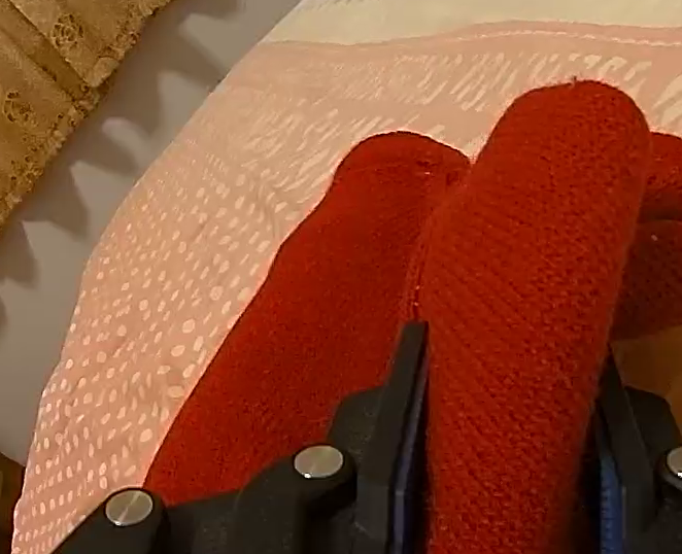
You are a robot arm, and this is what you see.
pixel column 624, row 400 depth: 85 millimetres.
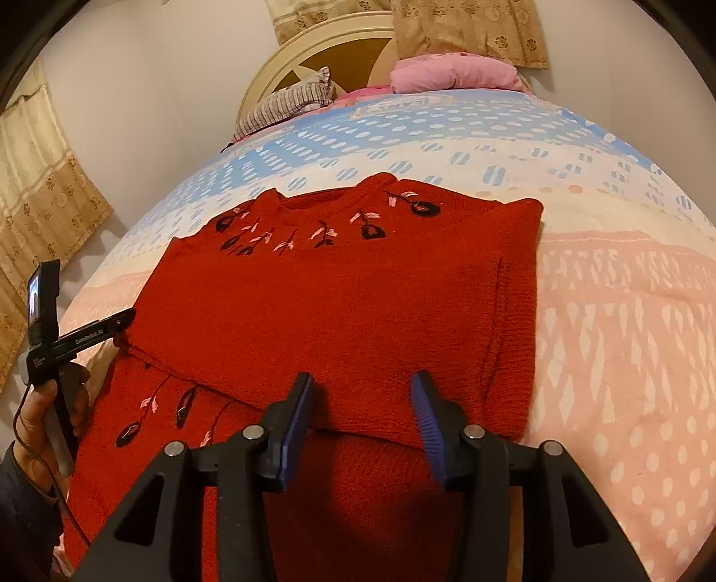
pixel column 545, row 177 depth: 210 millimetres.
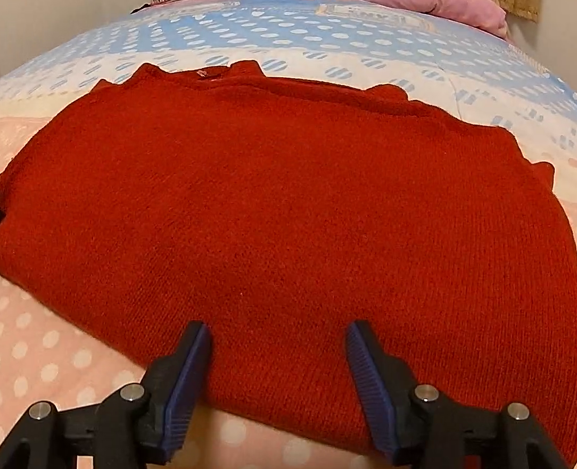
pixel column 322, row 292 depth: 119 millimetres.
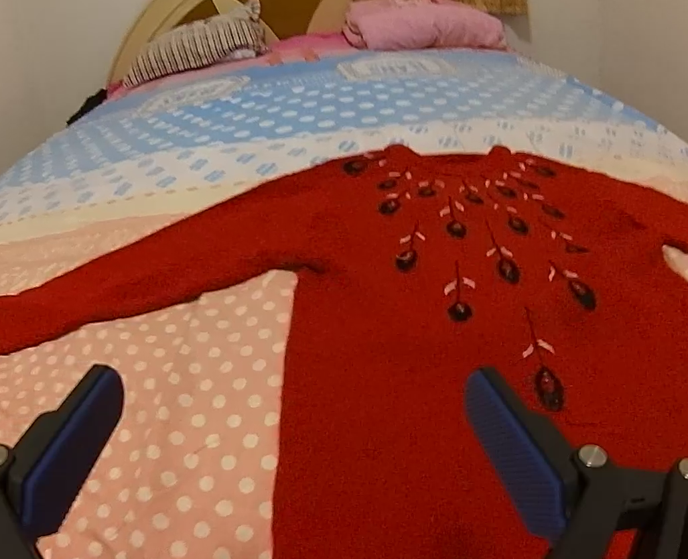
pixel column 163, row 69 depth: 1368 millimetres.
